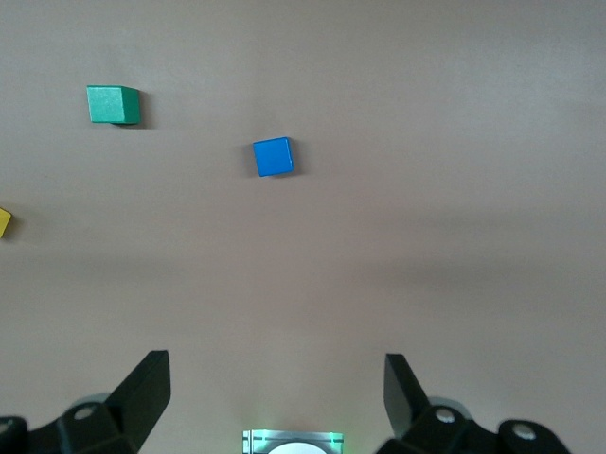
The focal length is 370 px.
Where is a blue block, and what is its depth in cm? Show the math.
Pixel: (273, 156)
Opposite edges: (254, 160), (293, 154)
Size in pixels = √((293 - 254)² + (160 - 154)²) = 39 px
True size ≈ 5.5 cm
Distance = focal length × true size / size in pixels = 370 × 5.5 / 39 = 52.2 cm
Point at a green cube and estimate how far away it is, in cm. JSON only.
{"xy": [112, 105], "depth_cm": 50.0}
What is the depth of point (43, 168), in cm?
57.4
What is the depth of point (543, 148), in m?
0.564
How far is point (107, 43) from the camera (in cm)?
52.8
